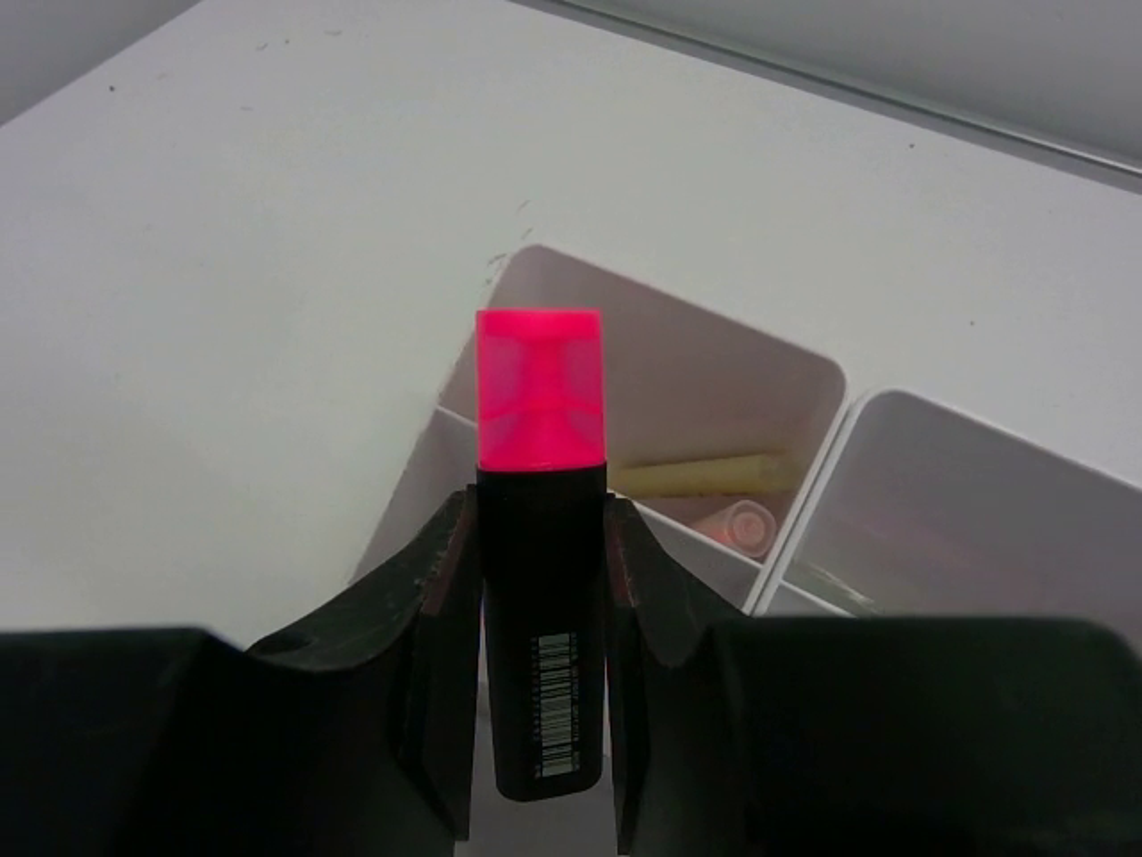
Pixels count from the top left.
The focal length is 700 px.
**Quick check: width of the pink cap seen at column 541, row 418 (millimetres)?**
Roughly 24 mm

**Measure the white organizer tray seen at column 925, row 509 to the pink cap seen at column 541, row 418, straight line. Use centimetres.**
Roughly 11.2 cm

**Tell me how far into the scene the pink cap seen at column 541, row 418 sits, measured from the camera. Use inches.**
Roughly 5.2 in

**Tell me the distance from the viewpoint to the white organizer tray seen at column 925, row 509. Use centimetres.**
Roughly 18.1 cm

